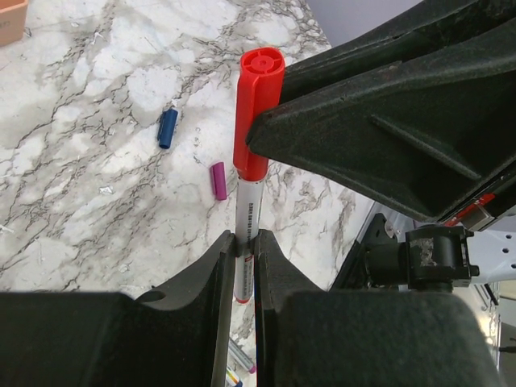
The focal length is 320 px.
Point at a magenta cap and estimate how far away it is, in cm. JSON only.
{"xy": [218, 169], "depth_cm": 34.3}
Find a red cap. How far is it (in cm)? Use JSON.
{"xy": [262, 64], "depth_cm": 8.5}
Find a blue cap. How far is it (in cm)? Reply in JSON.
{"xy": [169, 117], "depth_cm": 31.7}
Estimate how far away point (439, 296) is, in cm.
3.4
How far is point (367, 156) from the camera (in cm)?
10.5
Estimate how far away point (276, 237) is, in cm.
39.1
